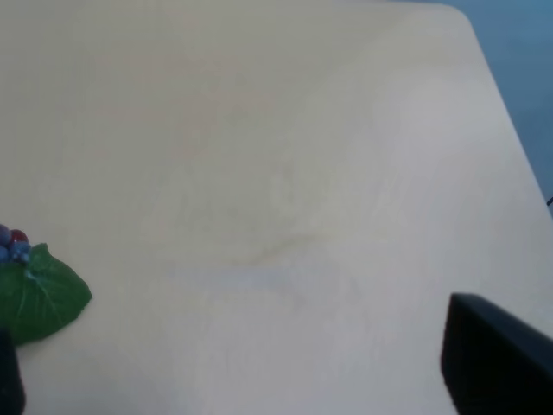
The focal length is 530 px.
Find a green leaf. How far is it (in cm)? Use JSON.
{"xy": [43, 294], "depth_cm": 35.5}
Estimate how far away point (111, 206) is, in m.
0.43
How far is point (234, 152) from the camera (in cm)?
47.3
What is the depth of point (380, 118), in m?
0.51
